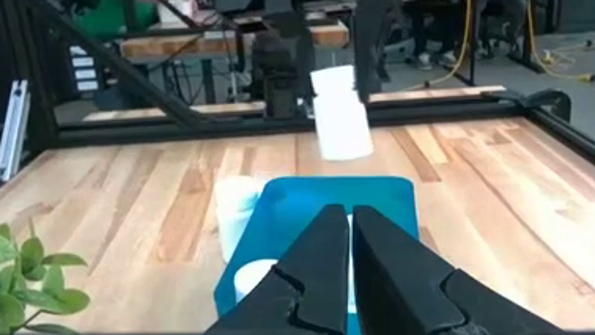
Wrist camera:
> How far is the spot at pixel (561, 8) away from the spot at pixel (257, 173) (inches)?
Best guess: 192.3in.
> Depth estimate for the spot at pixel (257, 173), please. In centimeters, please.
Approximately 64.3cm.
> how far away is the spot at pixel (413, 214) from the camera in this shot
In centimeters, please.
The camera is 40.4cm from the spot at pixel (413, 214).
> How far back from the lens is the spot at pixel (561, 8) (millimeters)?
Estimated at 4575mm.
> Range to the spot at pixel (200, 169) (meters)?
Close to 0.671m.
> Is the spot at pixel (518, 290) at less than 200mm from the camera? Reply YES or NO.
NO.
